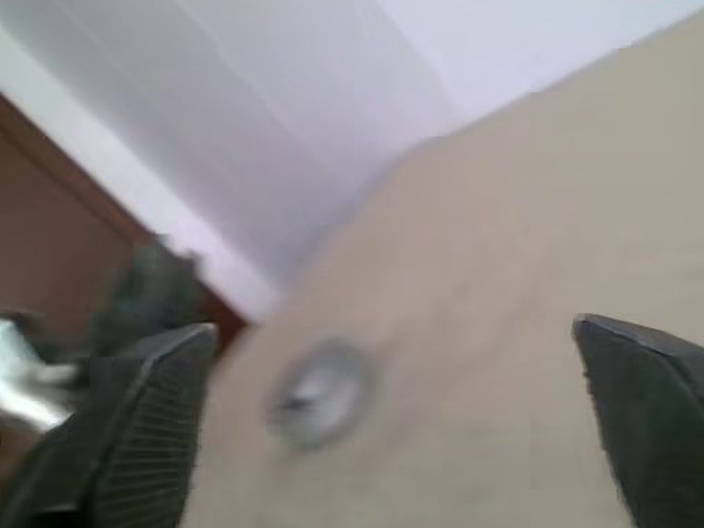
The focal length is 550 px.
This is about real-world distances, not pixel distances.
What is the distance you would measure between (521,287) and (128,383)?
342 millimetres

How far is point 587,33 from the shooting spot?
628 mm

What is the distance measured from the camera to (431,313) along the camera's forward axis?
0.450m

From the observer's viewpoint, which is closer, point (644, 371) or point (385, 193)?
point (644, 371)

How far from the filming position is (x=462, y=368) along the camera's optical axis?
1.173 ft

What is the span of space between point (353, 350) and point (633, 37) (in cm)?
45.4

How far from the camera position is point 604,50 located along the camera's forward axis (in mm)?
630

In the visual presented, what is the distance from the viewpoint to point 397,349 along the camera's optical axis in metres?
0.446

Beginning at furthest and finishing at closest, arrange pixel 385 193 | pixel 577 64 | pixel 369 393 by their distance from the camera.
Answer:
1. pixel 385 193
2. pixel 577 64
3. pixel 369 393

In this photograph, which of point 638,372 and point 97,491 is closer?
point 97,491

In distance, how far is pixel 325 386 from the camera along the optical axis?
456mm

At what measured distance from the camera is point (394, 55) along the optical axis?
2.690 feet

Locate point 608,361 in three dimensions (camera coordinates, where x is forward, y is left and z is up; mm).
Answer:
(91, -43, -17)

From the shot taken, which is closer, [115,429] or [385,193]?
[115,429]

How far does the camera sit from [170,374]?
0.081 m

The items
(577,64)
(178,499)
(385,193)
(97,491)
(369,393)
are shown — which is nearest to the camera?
(97,491)

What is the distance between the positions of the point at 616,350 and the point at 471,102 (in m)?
0.772

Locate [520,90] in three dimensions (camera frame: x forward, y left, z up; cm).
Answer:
(74.6, -22.7, 23.3)

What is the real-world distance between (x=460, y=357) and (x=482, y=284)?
79mm

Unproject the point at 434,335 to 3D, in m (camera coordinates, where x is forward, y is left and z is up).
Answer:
(0.420, -0.064, -0.056)

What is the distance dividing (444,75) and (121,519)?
813 mm

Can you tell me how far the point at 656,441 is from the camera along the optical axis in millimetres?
75
